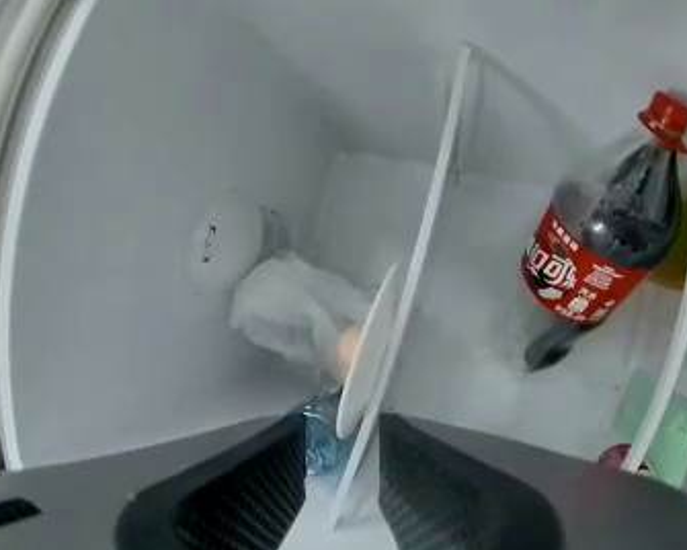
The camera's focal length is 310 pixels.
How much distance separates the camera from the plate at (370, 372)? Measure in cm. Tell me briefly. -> The plate at (370, 372) sits 20.1 cm from the camera.
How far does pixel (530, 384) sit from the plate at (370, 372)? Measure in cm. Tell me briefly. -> As the crow flies, the plate at (370, 372) to pixel (530, 384) is 37.0 cm.
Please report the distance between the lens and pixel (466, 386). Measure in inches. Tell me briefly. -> The distance between the lens and pixel (466, 386) is 18.0 in.
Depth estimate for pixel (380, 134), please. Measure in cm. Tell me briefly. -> Pixel (380, 134) appears at a camera distance of 41.3 cm.
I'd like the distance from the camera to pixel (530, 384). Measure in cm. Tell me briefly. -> Pixel (530, 384) has a depth from the camera of 42.7 cm.
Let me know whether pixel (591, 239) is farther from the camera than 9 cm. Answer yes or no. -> yes
